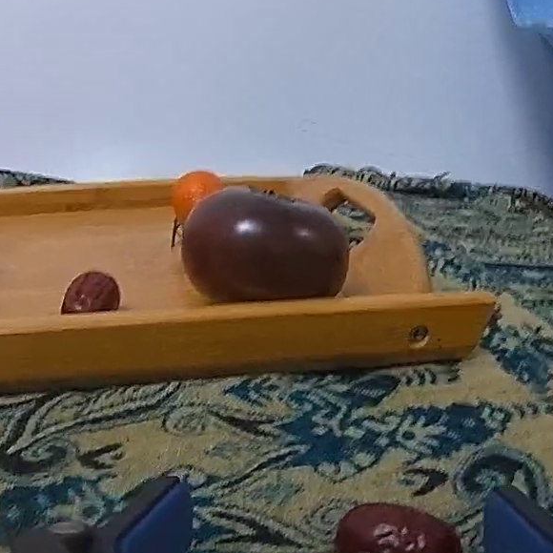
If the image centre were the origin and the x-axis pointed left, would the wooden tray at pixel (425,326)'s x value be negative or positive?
Negative.
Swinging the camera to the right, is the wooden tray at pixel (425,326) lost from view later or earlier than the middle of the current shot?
Later.
